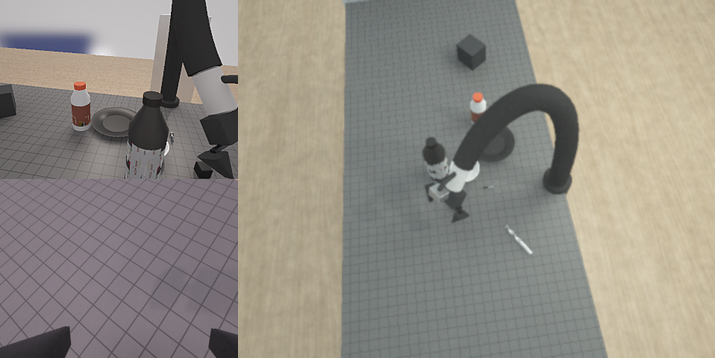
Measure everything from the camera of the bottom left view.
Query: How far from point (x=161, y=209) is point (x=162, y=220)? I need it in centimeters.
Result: 2.3 centimeters
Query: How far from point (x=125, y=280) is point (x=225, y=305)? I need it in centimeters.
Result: 12.0 centimeters
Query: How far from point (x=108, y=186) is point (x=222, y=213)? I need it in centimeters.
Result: 20.2 centimeters
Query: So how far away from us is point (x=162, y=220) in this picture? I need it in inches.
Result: The depth is 9.4 inches.
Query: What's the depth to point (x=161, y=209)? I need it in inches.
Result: It's roughly 9.8 inches from the lens.
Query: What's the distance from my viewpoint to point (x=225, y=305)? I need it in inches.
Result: Maybe 6.9 inches.
